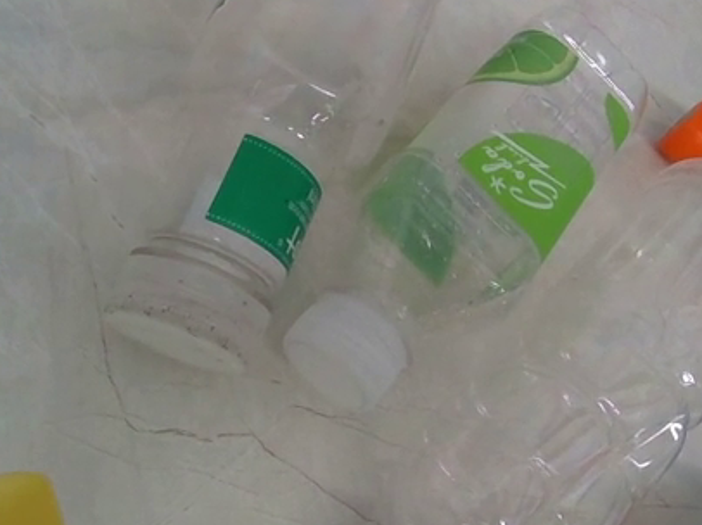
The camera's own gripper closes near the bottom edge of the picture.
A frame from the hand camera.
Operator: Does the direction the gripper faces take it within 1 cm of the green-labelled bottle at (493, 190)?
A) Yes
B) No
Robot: B
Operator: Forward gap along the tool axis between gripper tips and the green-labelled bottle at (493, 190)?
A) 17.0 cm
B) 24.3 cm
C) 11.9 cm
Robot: C
